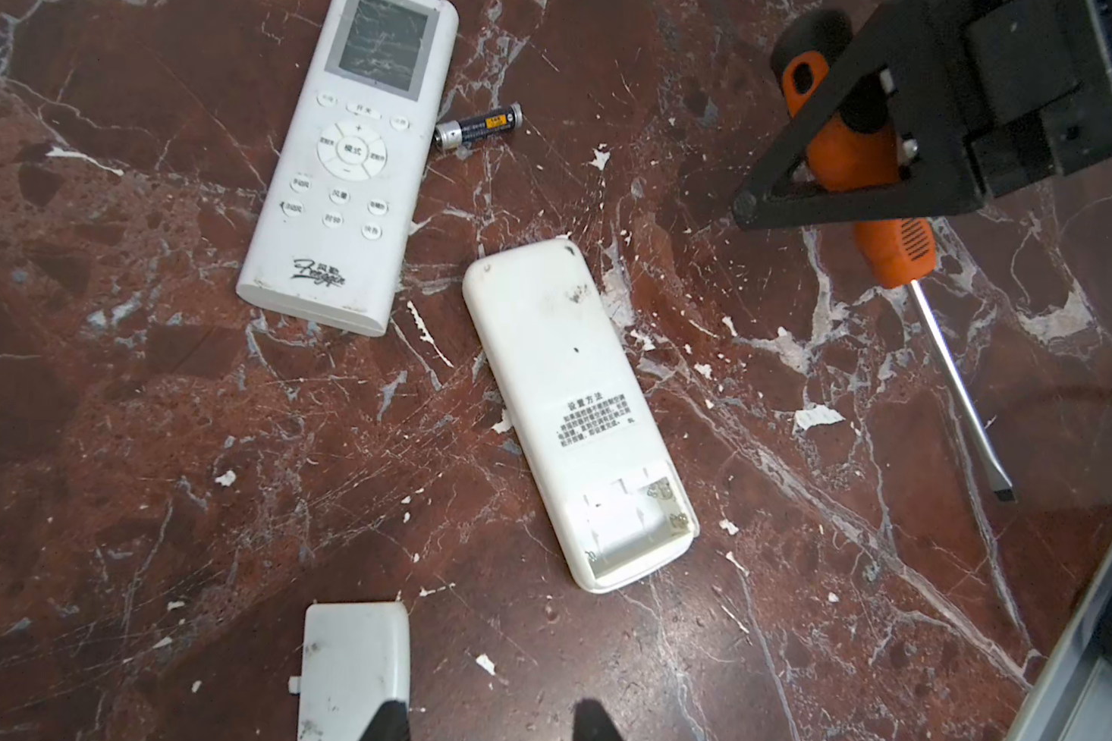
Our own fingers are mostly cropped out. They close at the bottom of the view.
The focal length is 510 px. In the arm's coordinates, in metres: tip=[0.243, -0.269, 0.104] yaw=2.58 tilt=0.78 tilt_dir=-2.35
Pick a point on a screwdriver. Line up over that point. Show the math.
Screwdriver: at (852, 158)
Where the gripper would land: (433, 669)
Error right in the picture ≈ 0.146 m
Error up in the picture ≈ 0.170 m
Picture right, in the arm's axes = (cos(yaw), sin(yaw)) = (cos(2.58), sin(2.58)) = (-0.846, 0.533)
Picture up, in the arm's axes = (-sin(yaw), cos(yaw)) = (-0.533, -0.846)
Move = error right * picture right + error up * picture up = 0.146 * (-0.846, 0.533) + 0.170 * (-0.533, -0.846) = (-0.214, -0.066) m
Target = tip + move = (0.243, -0.269) + (-0.214, -0.066) = (0.029, -0.335) m
Distance to move = sqrt((-0.214)^2 + (-0.066)^2) = 0.224 m
Lined up before the move (within 0.02 m)? 0.224 >= 0.02, so no
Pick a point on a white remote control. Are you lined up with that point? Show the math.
White remote control: at (325, 253)
Where the gripper would land: (433, 669)
Error right in the picture ≈ -0.046 m
Error up in the picture ≈ 0.141 m
Picture right, in the arm's axes = (cos(yaw), sin(yaw)) = (cos(2.58), sin(2.58)) = (-0.846, 0.533)
Picture up, in the arm's axes = (-sin(yaw), cos(yaw)) = (-0.533, -0.846)
Move = error right * picture right + error up * picture up = -0.046 * (-0.846, 0.533) + 0.141 * (-0.533, -0.846) = (-0.036, -0.144) m
Target = tip + move = (0.243, -0.269) + (-0.036, -0.144) = (0.207, -0.413) m
Distance to move = sqrt((-0.036)^2 + (-0.144)^2) = 0.148 m
Lined up (within 0.02 m)? 0.148 >= 0.02, so no
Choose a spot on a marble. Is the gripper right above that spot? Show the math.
Marble: at (27, 370)
Where the gripper would land: (433, 669)
Error right in the picture ≈ -0.146 m
Error up in the picture ≈ 0.096 m
Picture right, in the arm's axes = (cos(yaw), sin(yaw)) = (cos(2.58), sin(2.58)) = (-0.846, 0.533)
Picture up, in the arm's axes = (-sin(yaw), cos(yaw)) = (-0.533, -0.846)
Move = error right * picture right + error up * picture up = -0.146 * (-0.846, 0.533) + 0.096 * (-0.533, -0.846) = (0.072, -0.159) m
Target = tip + move = (0.243, -0.269) + (0.072, -0.159) = (0.315, -0.428) m
Distance to move = sqrt(0.072^2 + (-0.159)^2) = 0.175 m
Lined up (within 0.02 m)? 0.175 >= 0.02, so no
